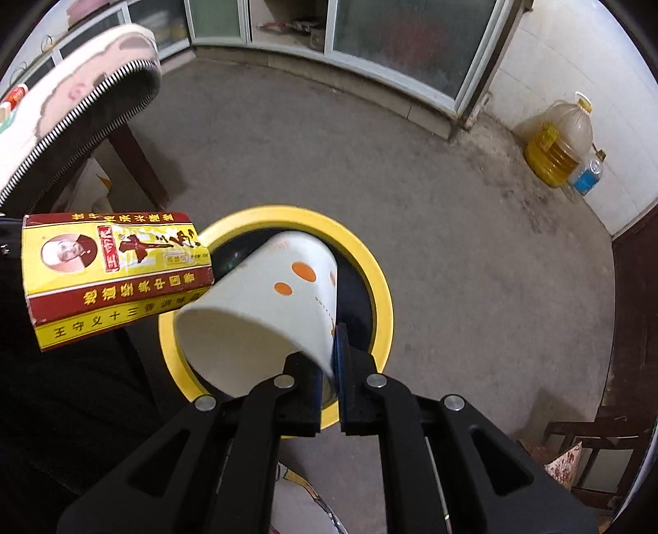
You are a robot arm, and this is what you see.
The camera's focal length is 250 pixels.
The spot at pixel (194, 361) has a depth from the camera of 10.8 cm.
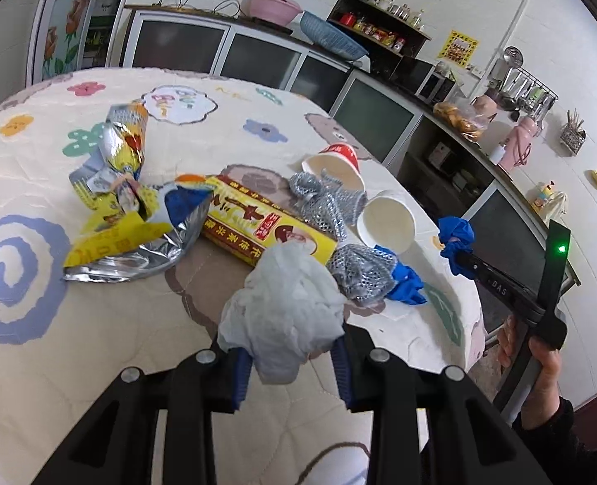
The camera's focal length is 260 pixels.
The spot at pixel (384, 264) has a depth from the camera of 21.9 cm.
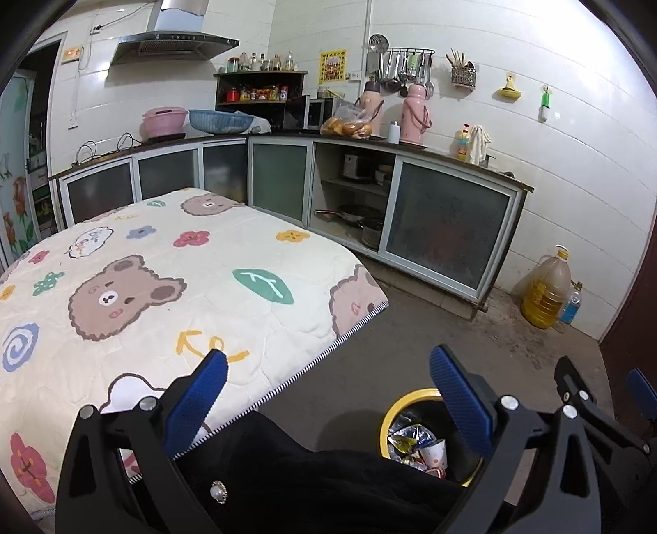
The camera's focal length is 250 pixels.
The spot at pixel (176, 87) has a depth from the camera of 132.7 cm.
